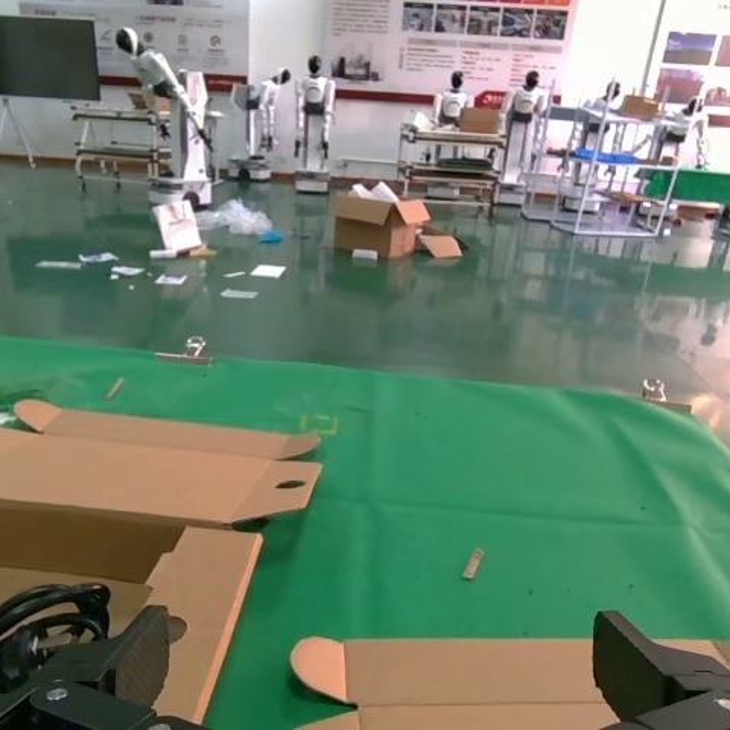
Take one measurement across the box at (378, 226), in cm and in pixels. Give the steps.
Physical size ~ 57.5 cm
Endpoints: (334, 222), (416, 231)
Size in pixels = sqrt((416 - 334)**2 + (231 - 222)**2) = 82 px
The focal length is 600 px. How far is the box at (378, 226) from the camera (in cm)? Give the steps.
Depth = focal length * physical size / size in pixels = 600 * 57.5 / 82 = 420.7 cm
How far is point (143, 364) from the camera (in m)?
0.745
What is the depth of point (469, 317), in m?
3.208
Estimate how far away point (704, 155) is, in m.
5.167
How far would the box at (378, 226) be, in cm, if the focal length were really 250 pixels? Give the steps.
Depth = focal length * physical size / size in pixels = 250 * 57.5 / 82 = 175.3 cm
